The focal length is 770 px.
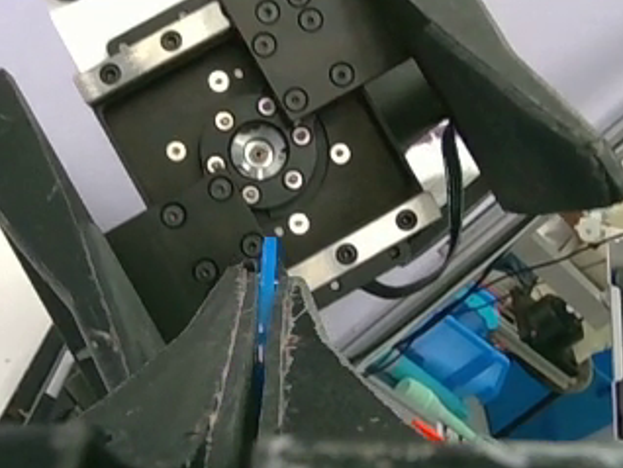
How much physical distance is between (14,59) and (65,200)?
0.661 metres

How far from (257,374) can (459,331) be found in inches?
42.17

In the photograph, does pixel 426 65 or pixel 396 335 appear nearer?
pixel 426 65

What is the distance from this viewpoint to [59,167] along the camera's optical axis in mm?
192

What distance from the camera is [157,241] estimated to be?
215mm

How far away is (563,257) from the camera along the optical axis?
0.836m

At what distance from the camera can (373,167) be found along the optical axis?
0.232m

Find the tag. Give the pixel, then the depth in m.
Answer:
[265,279], 0.139 m

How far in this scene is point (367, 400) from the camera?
0.087 m

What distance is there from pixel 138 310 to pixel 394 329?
2.374 feet

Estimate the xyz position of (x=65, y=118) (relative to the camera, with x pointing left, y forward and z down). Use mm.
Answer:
(259, 801, -122)

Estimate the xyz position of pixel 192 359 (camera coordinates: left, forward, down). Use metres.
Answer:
(0.015, 0.099, 0.016)

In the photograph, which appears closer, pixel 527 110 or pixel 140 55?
pixel 527 110

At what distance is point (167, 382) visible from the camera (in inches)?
3.60

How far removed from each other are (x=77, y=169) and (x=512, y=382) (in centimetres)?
144.1

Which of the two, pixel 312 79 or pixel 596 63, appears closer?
pixel 312 79

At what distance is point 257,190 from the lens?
227 millimetres

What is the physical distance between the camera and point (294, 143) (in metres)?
0.229
